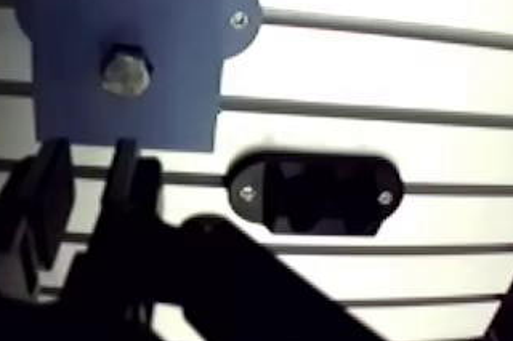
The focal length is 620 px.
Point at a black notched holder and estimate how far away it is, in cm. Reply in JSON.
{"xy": [313, 194], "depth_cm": 32.9}
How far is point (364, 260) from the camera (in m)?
0.380
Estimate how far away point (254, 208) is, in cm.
34.5
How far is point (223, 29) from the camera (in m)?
0.228
